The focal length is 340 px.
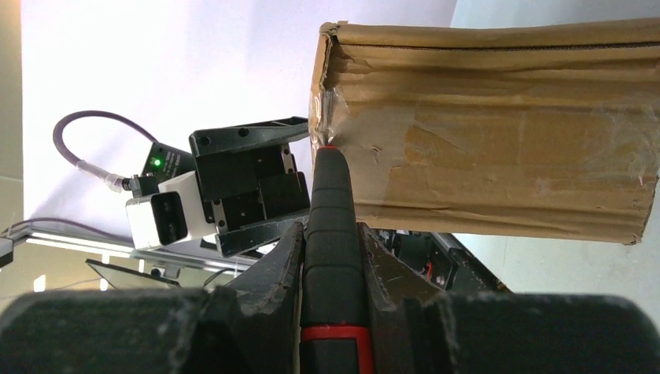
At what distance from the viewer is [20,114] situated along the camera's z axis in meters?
0.860

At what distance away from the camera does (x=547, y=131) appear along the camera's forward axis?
0.644ft

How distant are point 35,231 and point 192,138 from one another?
848 mm

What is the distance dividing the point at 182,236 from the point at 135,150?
66.7 centimetres

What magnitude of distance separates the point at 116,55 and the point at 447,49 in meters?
0.843

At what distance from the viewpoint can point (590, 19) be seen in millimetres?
350

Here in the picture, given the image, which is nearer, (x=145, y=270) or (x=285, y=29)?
(x=285, y=29)

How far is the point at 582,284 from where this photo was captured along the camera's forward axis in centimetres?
29.8

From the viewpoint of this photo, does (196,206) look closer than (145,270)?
Yes

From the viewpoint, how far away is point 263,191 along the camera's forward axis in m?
0.318

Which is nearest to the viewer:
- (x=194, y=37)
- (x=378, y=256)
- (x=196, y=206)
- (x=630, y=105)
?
(x=378, y=256)

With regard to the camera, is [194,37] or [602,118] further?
[194,37]

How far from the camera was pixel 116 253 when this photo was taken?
0.872 meters

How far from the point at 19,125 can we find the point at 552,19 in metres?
1.216

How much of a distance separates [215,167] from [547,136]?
25.1 cm

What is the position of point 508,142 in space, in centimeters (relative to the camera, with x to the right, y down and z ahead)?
(10.8, -2.7, 20.2)

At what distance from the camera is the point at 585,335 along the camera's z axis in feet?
0.102

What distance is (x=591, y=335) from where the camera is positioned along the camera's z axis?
3.1 cm

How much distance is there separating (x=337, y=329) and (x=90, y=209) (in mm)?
992

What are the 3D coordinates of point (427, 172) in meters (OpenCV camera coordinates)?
(0.062, -0.009, 0.215)

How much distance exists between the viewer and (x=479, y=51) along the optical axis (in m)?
0.193

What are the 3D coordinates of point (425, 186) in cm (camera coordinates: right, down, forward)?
(6.2, 0.0, 21.7)

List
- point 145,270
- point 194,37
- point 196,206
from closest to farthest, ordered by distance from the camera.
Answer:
point 196,206 → point 194,37 → point 145,270
